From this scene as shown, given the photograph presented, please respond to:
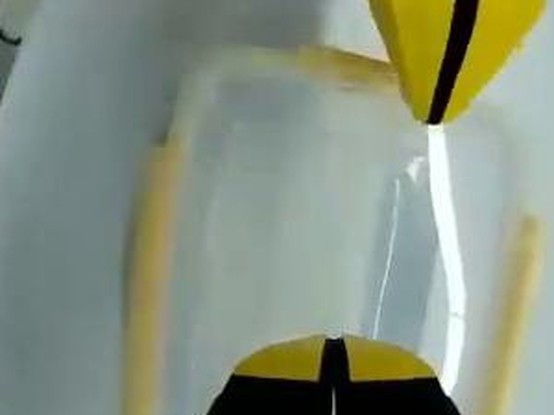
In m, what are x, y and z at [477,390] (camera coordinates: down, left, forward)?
(0.118, -0.119, 0.201)

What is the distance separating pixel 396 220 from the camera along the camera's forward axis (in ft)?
0.677

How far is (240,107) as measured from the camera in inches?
8.22

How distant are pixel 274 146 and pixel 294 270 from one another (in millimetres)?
67

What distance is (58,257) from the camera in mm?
204

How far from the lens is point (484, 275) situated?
0.205 metres

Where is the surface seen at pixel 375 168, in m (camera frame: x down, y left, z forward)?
(-0.021, -0.054, 0.208)

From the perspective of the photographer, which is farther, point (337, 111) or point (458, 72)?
point (337, 111)

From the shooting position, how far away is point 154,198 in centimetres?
20.6

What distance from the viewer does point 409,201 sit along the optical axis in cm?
20.7

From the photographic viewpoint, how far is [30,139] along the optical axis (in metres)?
0.207

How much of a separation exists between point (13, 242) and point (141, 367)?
0.358 ft

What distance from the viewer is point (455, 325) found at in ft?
0.667

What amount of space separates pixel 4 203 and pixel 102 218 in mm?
77

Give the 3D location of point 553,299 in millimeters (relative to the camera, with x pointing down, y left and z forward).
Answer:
(66, -177, 204)

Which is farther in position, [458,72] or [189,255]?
[189,255]

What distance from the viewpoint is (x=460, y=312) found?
204 mm

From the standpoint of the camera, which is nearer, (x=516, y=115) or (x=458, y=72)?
(x=458, y=72)

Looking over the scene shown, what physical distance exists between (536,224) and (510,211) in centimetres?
2.3

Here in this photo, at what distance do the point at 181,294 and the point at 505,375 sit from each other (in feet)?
0.663

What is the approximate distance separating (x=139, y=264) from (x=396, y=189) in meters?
0.147
